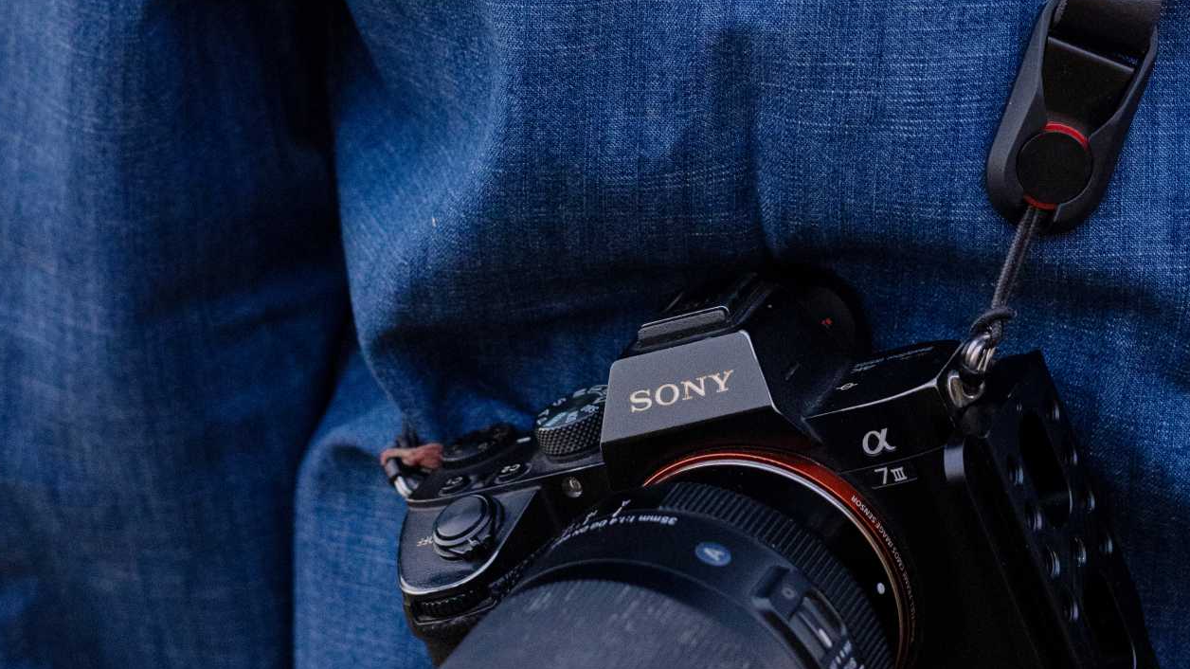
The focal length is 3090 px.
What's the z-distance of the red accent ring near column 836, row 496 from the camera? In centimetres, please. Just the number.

53.4

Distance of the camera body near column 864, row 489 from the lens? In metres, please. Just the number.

0.535

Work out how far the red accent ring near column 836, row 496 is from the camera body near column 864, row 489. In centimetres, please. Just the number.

0.5

